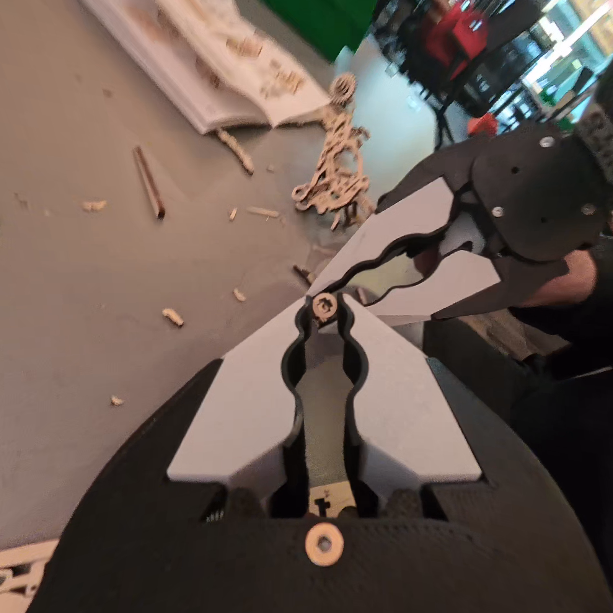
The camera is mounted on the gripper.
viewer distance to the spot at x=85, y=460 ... 123 mm
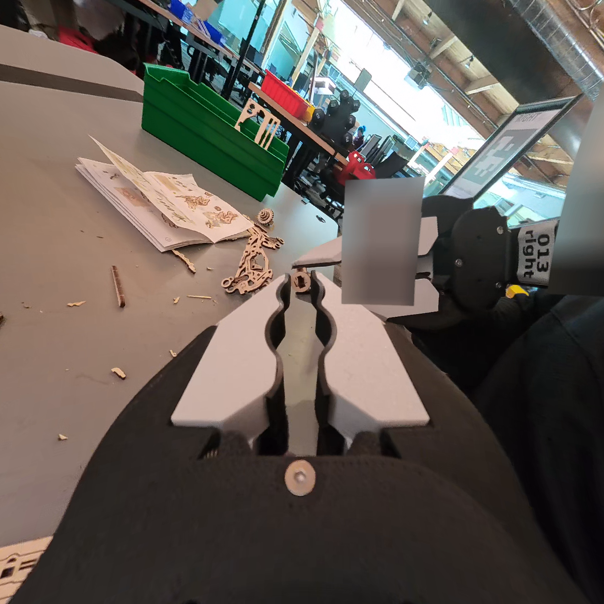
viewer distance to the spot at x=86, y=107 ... 434 mm
